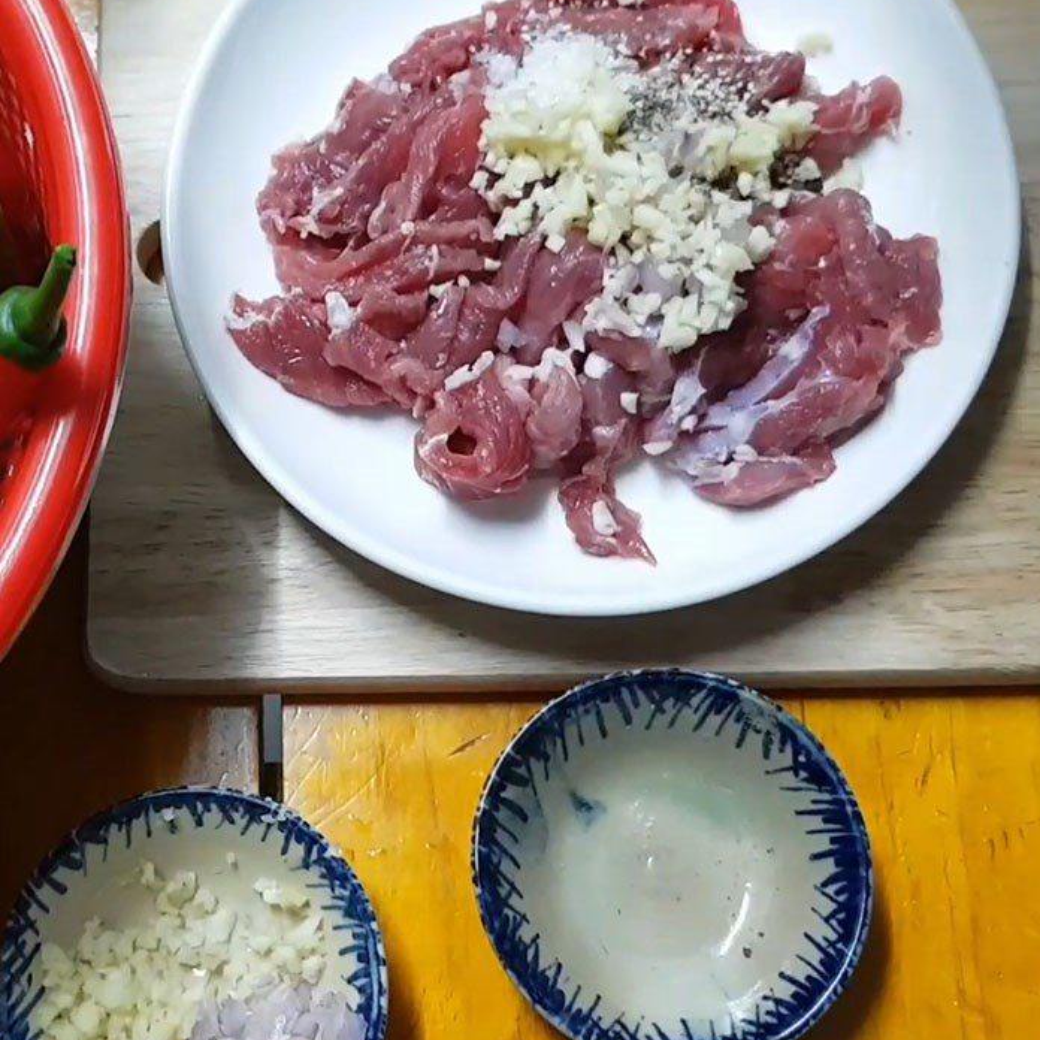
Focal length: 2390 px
Query: the chopped garlic on meat at pixel x=632, y=184 broader than 0.06m
A. Yes
B. No
Result: A.
Query: I need the actual distance from the chopped garlic on meat at pixel x=632, y=184 to the sliced raw beef at pixel x=528, y=296, not the on-screen one.
A. 0.038m
B. 0.056m
C. 0.025m
Result: A.
Query: width check, the blue and white ceramic bowl at pixel x=674, y=871 vs 0.075m: is it wider
A. No
B. Yes
Result: B.
